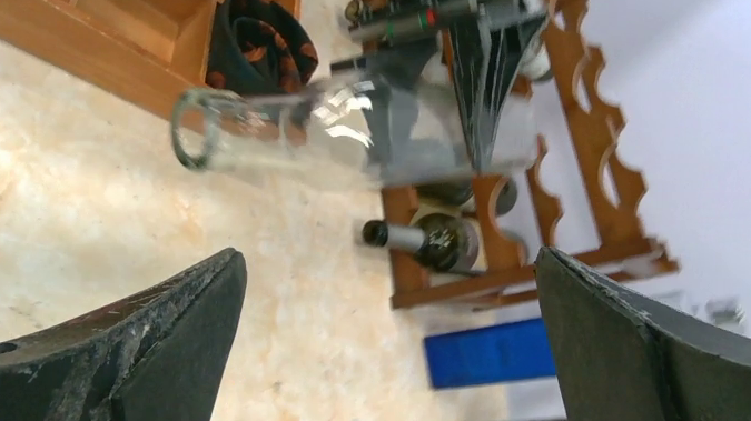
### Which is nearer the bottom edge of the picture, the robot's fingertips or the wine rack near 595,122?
The robot's fingertips

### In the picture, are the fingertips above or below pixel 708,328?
Above

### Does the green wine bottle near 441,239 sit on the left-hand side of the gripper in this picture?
No

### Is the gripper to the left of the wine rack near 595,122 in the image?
Yes

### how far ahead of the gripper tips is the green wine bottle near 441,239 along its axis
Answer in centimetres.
23.1 centimetres

